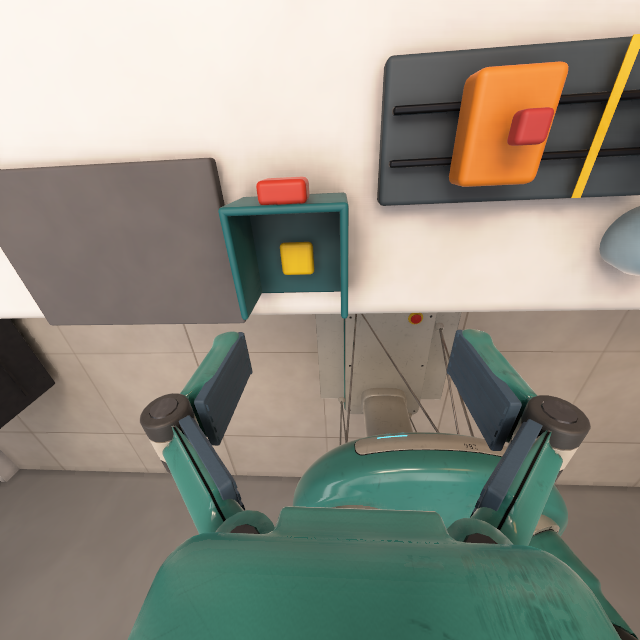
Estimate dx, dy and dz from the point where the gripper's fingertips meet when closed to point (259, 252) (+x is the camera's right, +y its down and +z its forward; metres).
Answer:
(-0.069, -0.077, 0.124)

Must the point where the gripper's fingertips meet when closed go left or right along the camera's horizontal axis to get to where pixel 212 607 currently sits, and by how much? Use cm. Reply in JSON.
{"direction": "left", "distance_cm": 2.9}

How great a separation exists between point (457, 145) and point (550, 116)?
5.0cm

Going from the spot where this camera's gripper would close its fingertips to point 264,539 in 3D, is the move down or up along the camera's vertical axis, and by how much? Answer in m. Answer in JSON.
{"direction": "down", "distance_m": 0.024}

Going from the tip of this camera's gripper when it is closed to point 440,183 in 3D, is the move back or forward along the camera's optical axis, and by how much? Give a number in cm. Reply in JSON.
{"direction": "forward", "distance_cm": 7.5}

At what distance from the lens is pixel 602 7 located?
0.564 ft

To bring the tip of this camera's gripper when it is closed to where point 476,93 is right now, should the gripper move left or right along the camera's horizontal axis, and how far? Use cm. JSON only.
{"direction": "right", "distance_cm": 7.5}

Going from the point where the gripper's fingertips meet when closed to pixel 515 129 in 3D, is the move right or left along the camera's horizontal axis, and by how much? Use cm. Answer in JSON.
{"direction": "right", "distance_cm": 9.0}

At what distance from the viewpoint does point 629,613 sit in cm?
120.9

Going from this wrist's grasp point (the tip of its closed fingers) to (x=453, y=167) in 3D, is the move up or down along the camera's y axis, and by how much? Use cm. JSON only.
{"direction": "up", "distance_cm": 11.8}

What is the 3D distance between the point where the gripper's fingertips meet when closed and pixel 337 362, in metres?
0.97

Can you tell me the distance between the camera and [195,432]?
0.08 m

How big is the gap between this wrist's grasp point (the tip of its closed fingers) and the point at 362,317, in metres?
0.79

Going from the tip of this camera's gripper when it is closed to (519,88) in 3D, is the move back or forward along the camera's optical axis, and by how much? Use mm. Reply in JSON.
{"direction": "forward", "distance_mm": 19}

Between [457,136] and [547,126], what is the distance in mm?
51

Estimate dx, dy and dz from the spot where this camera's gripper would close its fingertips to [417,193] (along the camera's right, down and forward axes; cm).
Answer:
(6.2, -11.2, 7.9)

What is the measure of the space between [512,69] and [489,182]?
0.06 m

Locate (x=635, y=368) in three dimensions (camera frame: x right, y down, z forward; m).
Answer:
(1.374, 0.211, 1.216)

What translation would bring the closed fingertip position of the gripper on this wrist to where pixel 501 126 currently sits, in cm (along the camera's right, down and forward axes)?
(9.3, -12.8, 2.8)

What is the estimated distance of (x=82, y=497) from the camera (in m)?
1.75
